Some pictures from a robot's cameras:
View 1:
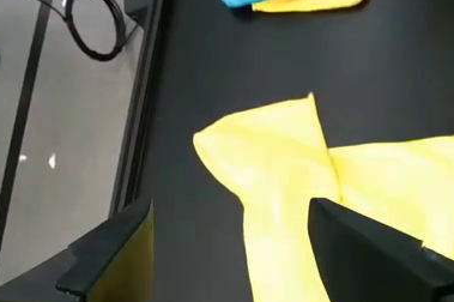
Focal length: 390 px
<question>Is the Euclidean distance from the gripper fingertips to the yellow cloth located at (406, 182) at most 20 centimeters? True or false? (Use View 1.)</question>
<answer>False.</answer>
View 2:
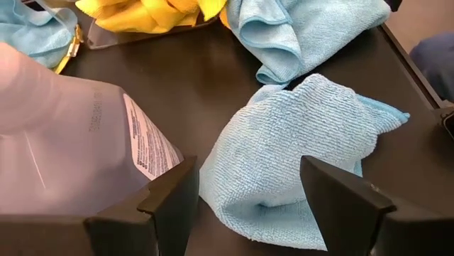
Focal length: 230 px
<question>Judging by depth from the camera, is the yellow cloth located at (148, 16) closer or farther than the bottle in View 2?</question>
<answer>Farther.</answer>
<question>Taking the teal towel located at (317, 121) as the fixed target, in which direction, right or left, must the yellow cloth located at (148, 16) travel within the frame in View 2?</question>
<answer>Right.</answer>
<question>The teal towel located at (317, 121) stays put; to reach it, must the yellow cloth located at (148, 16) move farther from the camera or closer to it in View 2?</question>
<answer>Closer.</answer>
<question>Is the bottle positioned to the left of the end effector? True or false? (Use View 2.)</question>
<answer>True.</answer>
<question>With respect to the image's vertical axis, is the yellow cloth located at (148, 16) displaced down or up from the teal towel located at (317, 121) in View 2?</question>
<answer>Up.</answer>
